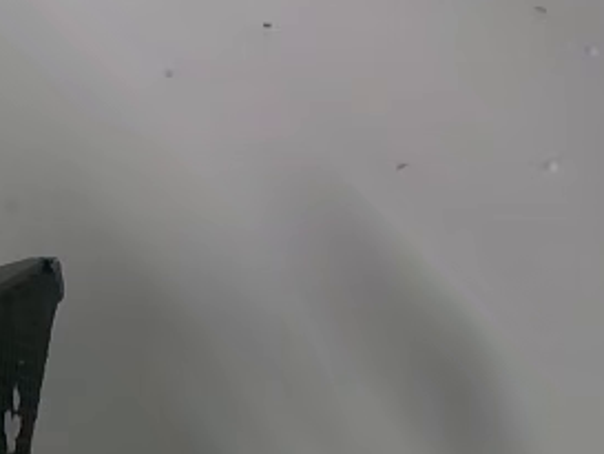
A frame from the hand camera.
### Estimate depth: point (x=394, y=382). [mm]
161 mm

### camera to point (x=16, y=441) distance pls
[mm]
86 mm

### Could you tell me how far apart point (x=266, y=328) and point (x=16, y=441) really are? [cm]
7.7 cm

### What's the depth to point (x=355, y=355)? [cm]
16.2 cm

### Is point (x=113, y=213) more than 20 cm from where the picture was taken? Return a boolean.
False

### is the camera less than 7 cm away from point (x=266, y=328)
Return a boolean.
False

